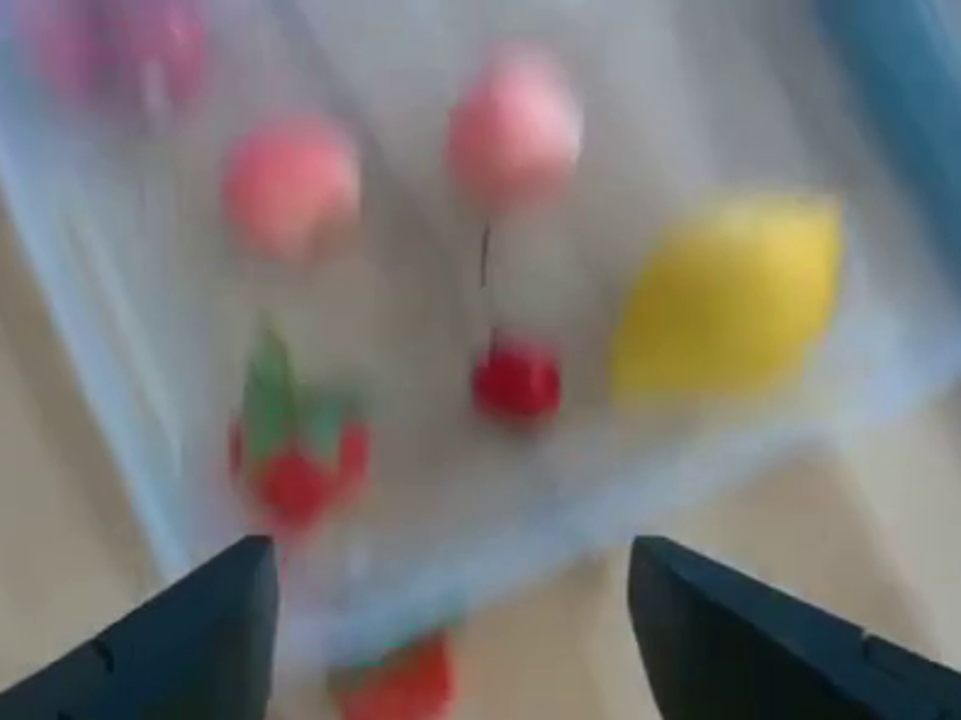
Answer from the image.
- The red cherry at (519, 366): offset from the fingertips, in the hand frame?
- 0.017 meters right; 0.004 meters up; 0.092 meters forward
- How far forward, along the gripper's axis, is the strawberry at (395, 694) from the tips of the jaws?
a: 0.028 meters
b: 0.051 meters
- b
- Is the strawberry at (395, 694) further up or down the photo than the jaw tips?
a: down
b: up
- a
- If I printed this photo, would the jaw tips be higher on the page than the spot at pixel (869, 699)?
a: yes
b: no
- a
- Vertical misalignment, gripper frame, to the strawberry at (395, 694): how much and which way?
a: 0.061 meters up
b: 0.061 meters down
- b
